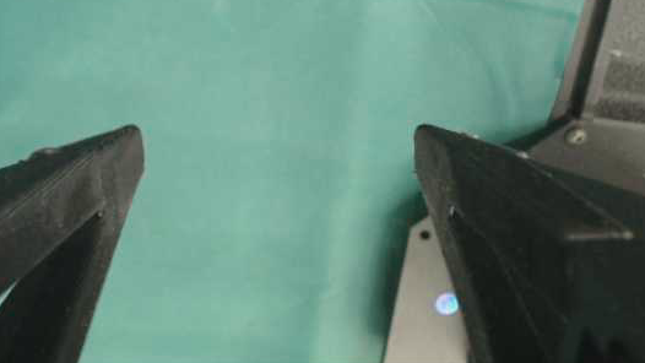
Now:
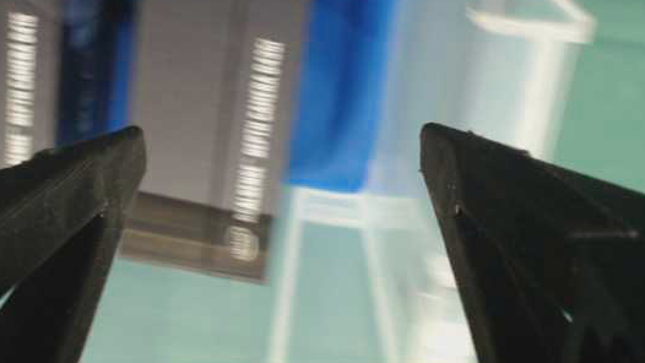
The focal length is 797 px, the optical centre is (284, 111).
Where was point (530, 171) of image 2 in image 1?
on the gripper
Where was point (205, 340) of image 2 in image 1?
out of view
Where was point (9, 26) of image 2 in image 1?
out of view
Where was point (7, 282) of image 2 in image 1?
on the gripper
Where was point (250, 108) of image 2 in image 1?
out of view
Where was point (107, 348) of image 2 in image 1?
out of view
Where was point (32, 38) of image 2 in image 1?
out of view
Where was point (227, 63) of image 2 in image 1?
out of view
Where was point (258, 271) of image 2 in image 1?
out of view
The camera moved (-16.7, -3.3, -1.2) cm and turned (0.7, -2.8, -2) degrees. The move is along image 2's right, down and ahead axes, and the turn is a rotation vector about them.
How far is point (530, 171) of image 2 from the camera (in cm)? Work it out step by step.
In image 1: it moves with the camera, so can't triangulate
Depth ≈ 12.1 cm
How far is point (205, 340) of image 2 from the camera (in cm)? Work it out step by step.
In image 1: out of view, so can't triangulate
Depth ≈ 41.2 cm
